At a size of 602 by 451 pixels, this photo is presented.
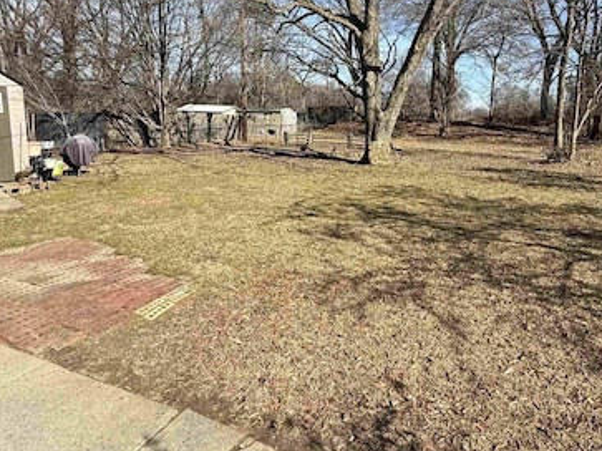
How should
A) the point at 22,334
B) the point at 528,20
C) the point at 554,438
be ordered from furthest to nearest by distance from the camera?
the point at 528,20 → the point at 22,334 → the point at 554,438

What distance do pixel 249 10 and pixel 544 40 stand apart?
11604 millimetres

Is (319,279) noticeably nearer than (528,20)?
Yes

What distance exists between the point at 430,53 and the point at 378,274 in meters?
25.3

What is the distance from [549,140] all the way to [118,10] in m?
19.9

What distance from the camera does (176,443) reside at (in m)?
2.32

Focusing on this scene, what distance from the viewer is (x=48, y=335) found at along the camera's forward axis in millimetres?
3417

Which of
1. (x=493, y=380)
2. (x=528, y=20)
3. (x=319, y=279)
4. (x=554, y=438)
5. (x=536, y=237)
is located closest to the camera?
(x=554, y=438)

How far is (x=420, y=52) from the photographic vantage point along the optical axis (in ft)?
35.4

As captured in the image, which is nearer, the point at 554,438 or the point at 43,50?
the point at 554,438

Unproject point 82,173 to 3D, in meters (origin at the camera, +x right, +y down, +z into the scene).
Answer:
(-5.33, -1.39, 11.18)

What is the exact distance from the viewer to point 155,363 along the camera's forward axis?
3.03m

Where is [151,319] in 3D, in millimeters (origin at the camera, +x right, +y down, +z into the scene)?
(-1132, 688, 3640)

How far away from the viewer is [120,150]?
17313mm

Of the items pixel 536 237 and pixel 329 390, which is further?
pixel 536 237

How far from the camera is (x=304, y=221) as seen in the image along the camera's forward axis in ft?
21.0

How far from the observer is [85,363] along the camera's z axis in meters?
3.05

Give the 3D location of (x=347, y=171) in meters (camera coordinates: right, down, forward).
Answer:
(1.28, -1.48, 11.23)

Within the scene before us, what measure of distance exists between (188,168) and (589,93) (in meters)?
12.9

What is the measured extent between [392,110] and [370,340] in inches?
378

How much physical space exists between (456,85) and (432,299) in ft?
86.6

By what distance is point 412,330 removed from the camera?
3.27 m

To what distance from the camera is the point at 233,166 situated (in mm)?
12576
